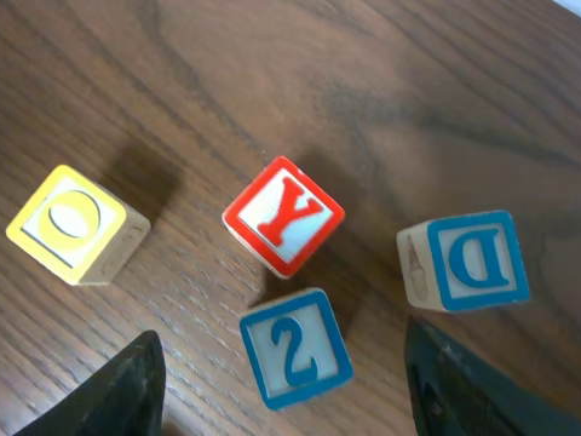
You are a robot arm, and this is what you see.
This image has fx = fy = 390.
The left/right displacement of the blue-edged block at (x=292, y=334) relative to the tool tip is 0.2 in to the right.
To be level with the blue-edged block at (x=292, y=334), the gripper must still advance 0.9 in.
